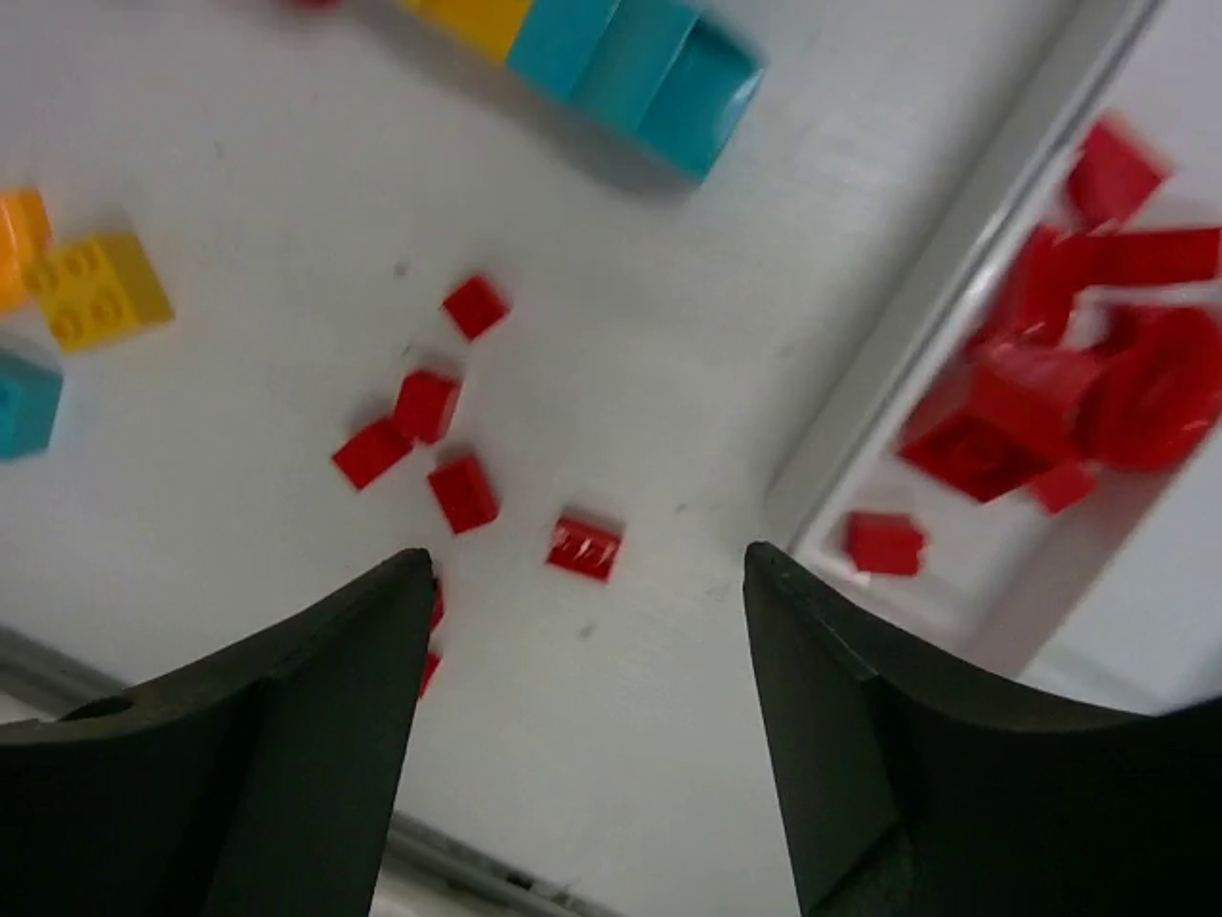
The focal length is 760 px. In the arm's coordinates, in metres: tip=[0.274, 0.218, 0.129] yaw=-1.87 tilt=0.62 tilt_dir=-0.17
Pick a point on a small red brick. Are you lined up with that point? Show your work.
Small red brick: at (478, 306)
Spot straight below the gripper: (629, 436)
Gap right in the image ≈ -0.047 m
Gap up in the image ≈ 0.044 m
Image right, in the arm's axes = (cos(yaw), sin(yaw)) = (cos(-1.87), sin(-1.87)) = (-0.295, -0.956)
Image up, in the arm's axes = (-sin(yaw), cos(yaw)) = (0.956, -0.295)
Move = gap right * image right + gap up * image up = -0.047 * (-0.295, -0.956) + 0.044 * (0.956, -0.295) = (0.056, 0.032) m
New position = tip + move = (0.274, 0.218) + (0.056, 0.032) = (0.330, 0.250) m
Length of the move = sqrt(0.056^2 + 0.032^2) = 0.064 m
Lined up (within 0.02 m)? 0.064 >= 0.02, so no
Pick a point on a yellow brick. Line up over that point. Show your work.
Yellow brick: at (100, 291)
Spot straight below the gripper: (629, 436)
Gap right in the image ≈ -0.170 m
Gap up in the image ≈ 0.051 m
Image right, in the arm's axes = (cos(yaw), sin(yaw)) = (cos(-1.87), sin(-1.87)) = (-0.295, -0.956)
Image up, in the arm's axes = (-sin(yaw), cos(yaw)) = (0.956, -0.295)
Move = gap right * image right + gap up * image up = -0.170 * (-0.295, -0.956) + 0.051 * (0.956, -0.295) = (0.099, 0.147) m
New position = tip + move = (0.274, 0.218) + (0.099, 0.147) = (0.373, 0.365) m
Length of the move = sqrt(0.099^2 + 0.147^2) = 0.177 m
Lined up already (within 0.02 m)? 0.177 >= 0.02, so no
